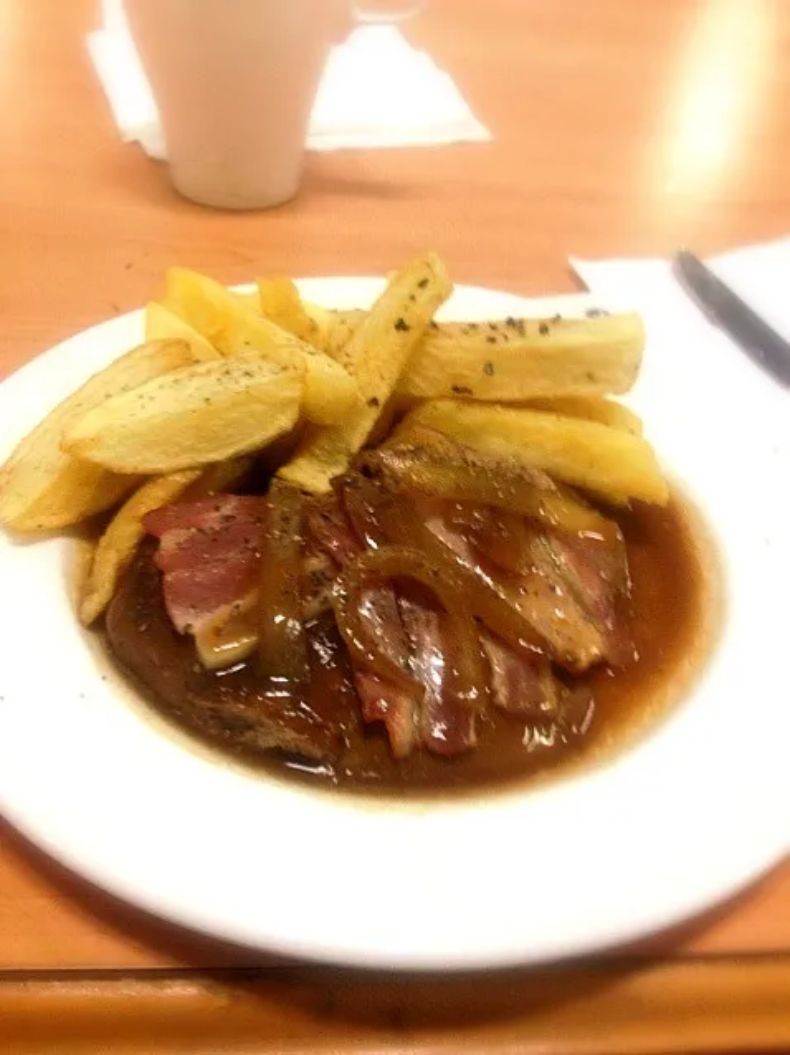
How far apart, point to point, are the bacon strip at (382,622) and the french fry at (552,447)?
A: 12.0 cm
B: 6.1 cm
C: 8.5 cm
C
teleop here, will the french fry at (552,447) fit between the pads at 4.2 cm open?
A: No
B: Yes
B
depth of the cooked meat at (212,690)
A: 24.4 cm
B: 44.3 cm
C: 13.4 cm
B
